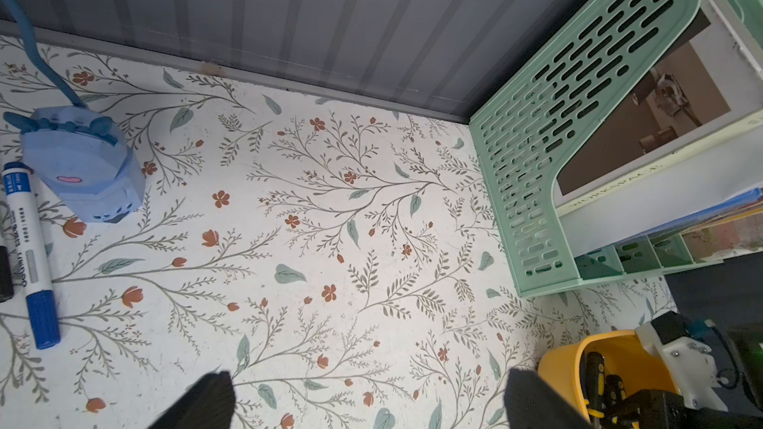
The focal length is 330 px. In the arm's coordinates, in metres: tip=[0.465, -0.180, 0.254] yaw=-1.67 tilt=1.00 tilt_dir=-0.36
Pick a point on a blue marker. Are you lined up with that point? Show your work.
Blue marker: pixel (27, 229)
Where the gripper would land if lowered straight down: (265, 387)
Gap right in the image ≈ -0.193 m
Gap up in the image ≈ 0.100 m
Image right, in the arm's axes = (cos(yaw), sin(yaw)) = (cos(-1.67), sin(-1.67)) = (-0.099, -0.995)
Image up, in the arm's axes = (-sin(yaw), cos(yaw)) = (0.995, -0.099)
Move = gap right × image right + gap up × image up = -0.193 × (-0.099, -0.995) + 0.100 × (0.995, -0.099) = (0.119, 0.182) m
New position = tip + move = (0.465, -0.180) + (0.119, 0.182) = (0.584, 0.002) m
Distance to move = √(0.119² + 0.182²) = 0.217 m
Lined up (within 0.02 m)? 0.217 ≥ 0.02, so no
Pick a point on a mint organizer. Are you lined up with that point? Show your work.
Mint organizer: pixel (543, 114)
Where the gripper would land if lowered straight down: (265, 387)
Gap right in the image ≈ 0.272 m
Gap up in the image ≈ 0.268 m
Image right, in the arm's axes = (cos(yaw), sin(yaw)) = (cos(-1.67), sin(-1.67)) = (-0.099, -0.995)
Image up, in the arm's axes = (-sin(yaw), cos(yaw)) = (0.995, -0.099)
Move = gap right × image right + gap up × image up = 0.272 × (-0.099, -0.995) + 0.268 × (0.995, -0.099) = (0.240, -0.297) m
New position = tip + move = (0.465, -0.180) + (0.240, -0.297) = (0.705, -0.477) m
Distance to move = √(0.240² + (-0.297)²) = 0.382 m
Lined up (within 0.02 m)? 0.382 ≥ 0.02, so no
